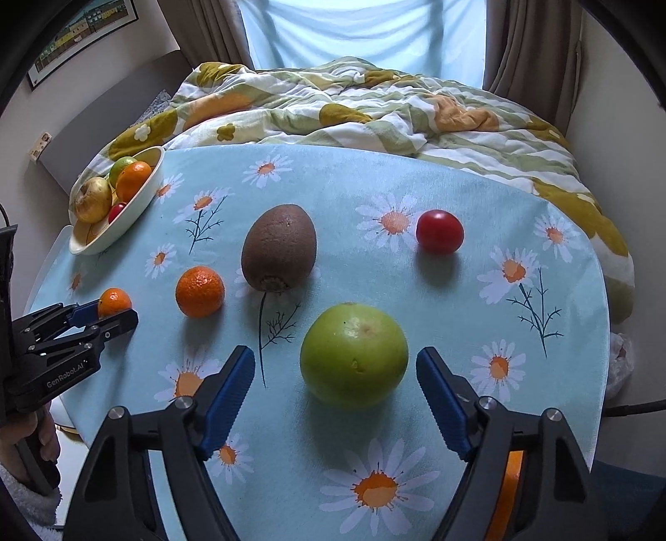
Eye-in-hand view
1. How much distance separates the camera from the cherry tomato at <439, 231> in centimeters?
Around 15.2cm
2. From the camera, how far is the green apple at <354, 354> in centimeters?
Around 10.1cm
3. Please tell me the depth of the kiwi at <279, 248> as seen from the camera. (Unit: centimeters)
Around 14.6cm
